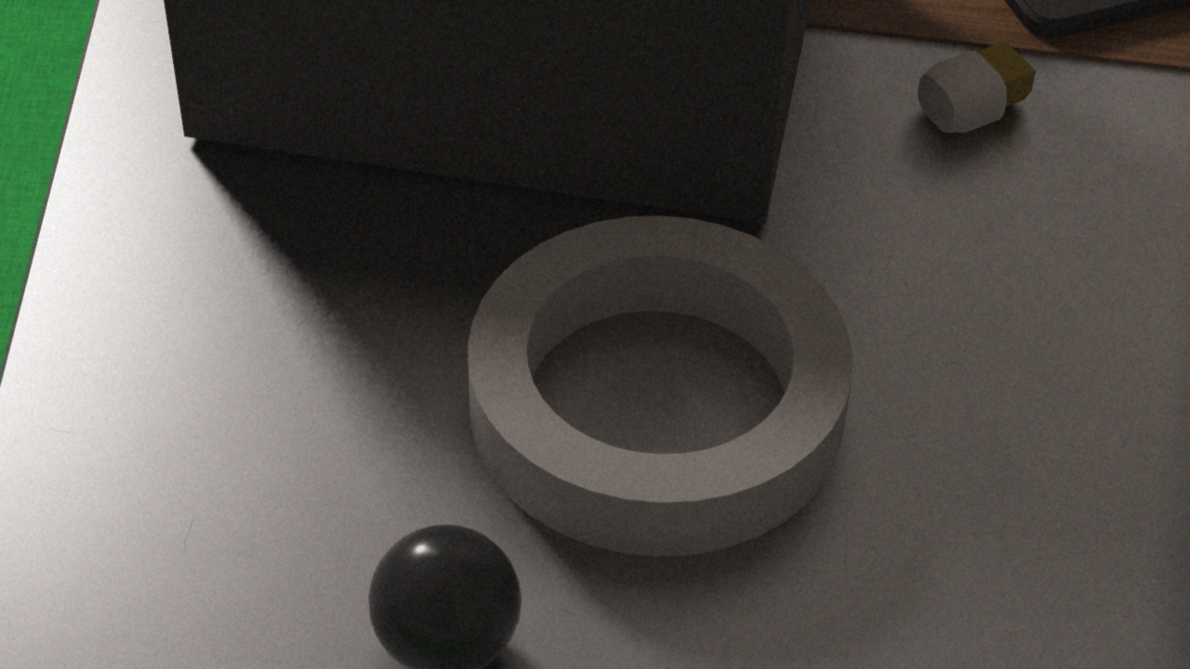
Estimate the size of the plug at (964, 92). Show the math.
Actual span ≈ 3.8 cm
Opposite edges: (922, 108), (1032, 67)
Apparent span = √((1032 − 922)² + (108 − 67)²) = 117 px
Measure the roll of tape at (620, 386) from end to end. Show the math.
Actual span ≈ 10.7 cm
Opposite edges: (469, 386), (850, 386)
Apparent span = 850 − 469 = 381 px
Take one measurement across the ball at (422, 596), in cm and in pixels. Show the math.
Actual span ≈ 3.9 cm
Opposite edges: (368, 596), (521, 596)
Apparent span = 521 − 368 = 153 px
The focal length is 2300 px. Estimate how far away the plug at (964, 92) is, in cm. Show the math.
Distance = focal length × actual span ÷ apparent span = 2300 × 3.8 ÷ 117 = 74.7 cm
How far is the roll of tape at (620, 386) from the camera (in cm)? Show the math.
Distance = focal length × actual span ÷ apparent span = 2300 × 10.7 ÷ 381 = 64.6 cm
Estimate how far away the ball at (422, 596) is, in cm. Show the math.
Distance = focal length × actual span ÷ apparent span = 2300 × 3.9 ÷ 153 = 58.6 cm
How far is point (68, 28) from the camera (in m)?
1.80
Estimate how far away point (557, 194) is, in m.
0.73
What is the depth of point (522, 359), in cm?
65.1
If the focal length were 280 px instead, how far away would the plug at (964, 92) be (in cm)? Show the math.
Distance = focal length × actual span ÷ apparent span = 280 × 3.8 ÷ 117 = 9.1 cm
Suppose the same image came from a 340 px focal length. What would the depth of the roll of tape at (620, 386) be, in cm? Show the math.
Distance = focal length × actual span ÷ apparent span = 340 × 10.7 ÷ 381 = 9.5 cm
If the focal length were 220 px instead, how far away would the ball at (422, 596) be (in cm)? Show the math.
Distance = focal length × actual span ÷ apparent span = 220 × 3.9 ÷ 153 = 5.6 cm
